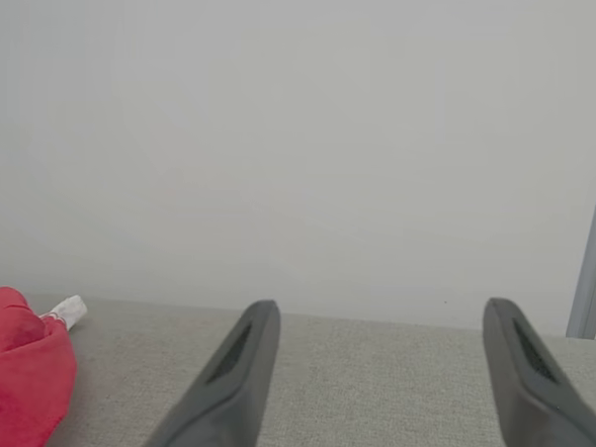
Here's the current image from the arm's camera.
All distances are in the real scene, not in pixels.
- Q: distance between the point at column 139, row 151 and the point at column 162, row 328? Roughly is fine.
- 26cm
- Is it the case that the point at column 579, row 104 is closer to the camera than the point at column 139, row 151?
- Yes
- How much distance lies between the point at column 355, row 389 and the point at column 488, row 130, point to point? Roughly is fine.
- 35cm
- How far apart are the point at column 431, row 58 and the point at column 579, row 104 in real space, point to point? Roughly is fine.
- 18cm
- Is the point at column 355, row 389 nearer than 24cm to the camera or not?
- No
